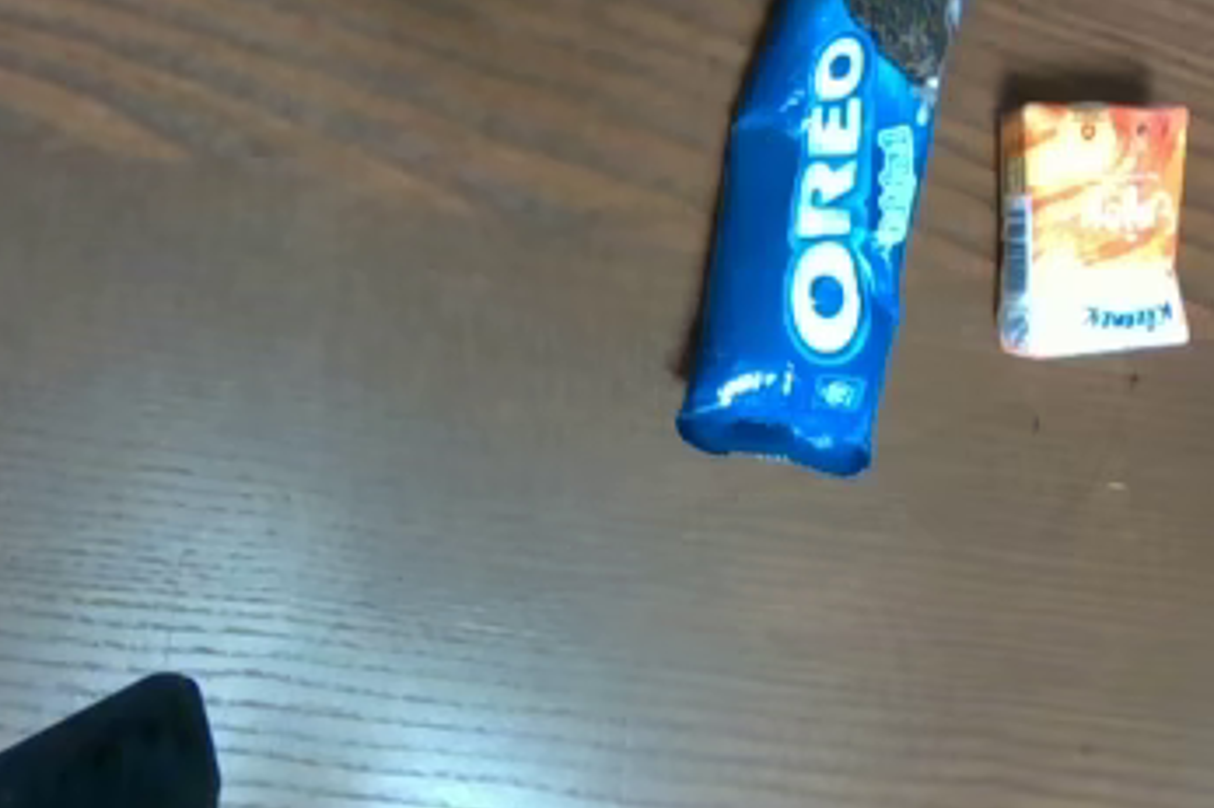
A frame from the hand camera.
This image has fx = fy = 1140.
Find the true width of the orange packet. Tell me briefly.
Best guess: 52 mm.
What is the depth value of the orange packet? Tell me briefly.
Estimated at 331 mm.
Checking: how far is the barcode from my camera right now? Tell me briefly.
About 338 mm.
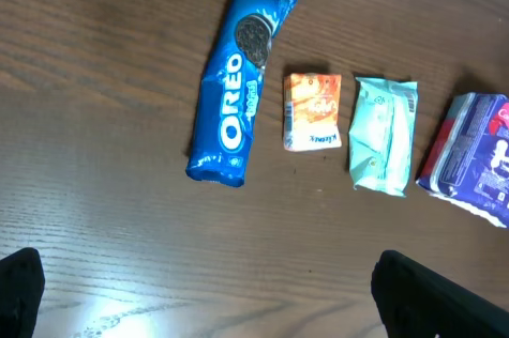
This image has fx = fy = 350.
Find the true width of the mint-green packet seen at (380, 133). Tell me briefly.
Best guess: 65 mm.
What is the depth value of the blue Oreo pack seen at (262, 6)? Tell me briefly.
Estimated at 308 mm.
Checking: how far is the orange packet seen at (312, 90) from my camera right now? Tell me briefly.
About 330 mm.
